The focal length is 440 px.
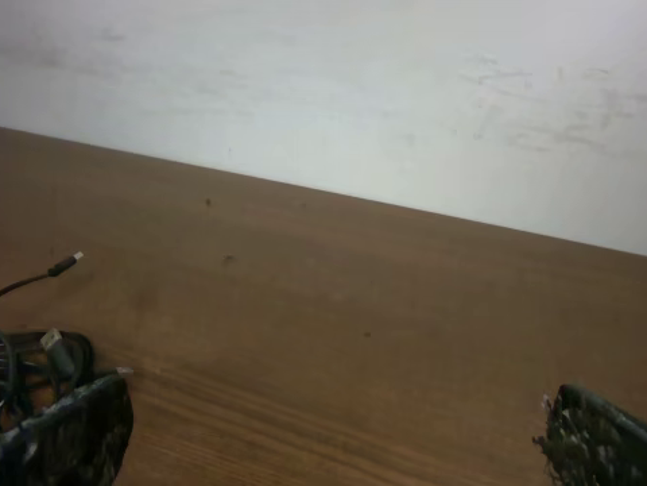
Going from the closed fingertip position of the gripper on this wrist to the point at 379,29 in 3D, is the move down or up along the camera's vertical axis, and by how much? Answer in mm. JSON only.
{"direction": "up", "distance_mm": 299}

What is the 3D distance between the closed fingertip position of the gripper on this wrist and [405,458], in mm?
214

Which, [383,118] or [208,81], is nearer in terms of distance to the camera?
[383,118]

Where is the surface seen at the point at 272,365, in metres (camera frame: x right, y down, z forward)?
(-0.038, 0.094, 0.339)

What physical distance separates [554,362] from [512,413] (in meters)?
0.080

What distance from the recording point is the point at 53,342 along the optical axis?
0.314 m

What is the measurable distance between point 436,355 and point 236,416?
16.6cm

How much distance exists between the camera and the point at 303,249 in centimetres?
49.6

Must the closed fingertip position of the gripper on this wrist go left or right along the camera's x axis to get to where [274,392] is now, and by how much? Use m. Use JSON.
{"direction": "left", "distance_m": 0.039}

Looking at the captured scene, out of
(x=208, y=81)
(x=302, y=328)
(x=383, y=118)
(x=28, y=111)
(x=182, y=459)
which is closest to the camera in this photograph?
(x=182, y=459)

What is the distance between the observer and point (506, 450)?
285mm

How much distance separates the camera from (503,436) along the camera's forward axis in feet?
0.967

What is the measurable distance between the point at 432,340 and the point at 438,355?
0.057 ft

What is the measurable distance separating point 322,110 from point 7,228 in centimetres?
39.7

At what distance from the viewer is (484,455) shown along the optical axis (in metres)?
0.280

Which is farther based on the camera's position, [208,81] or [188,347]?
[208,81]

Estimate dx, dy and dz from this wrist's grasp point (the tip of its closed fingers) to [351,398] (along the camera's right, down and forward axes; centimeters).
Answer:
(1.6, 7.8, 22.0)

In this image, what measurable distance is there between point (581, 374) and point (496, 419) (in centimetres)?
10.1

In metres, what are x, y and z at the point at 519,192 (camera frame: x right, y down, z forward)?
(0.262, -0.067, 0.570)

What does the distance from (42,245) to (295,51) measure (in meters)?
0.378

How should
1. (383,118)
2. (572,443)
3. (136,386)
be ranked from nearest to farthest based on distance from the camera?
(572,443), (136,386), (383,118)

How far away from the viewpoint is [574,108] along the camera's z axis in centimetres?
50.7

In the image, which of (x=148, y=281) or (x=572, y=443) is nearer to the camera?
(x=572, y=443)

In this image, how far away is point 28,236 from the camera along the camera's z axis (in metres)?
0.473

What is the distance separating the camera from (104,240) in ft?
1.565

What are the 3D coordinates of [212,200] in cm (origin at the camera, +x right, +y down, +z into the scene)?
(-14.6, -5.6, 59.0)

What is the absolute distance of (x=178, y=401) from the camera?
303mm
